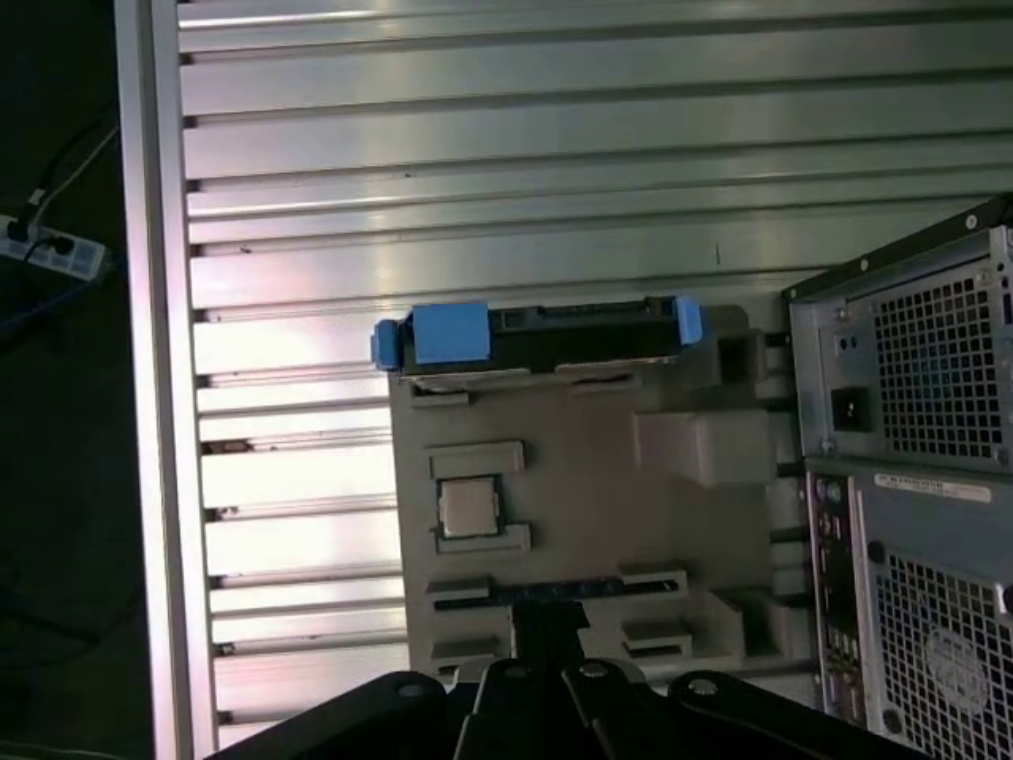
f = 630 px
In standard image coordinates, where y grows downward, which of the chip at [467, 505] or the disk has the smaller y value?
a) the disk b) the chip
a)
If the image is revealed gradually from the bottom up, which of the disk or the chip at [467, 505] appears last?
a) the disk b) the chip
a)
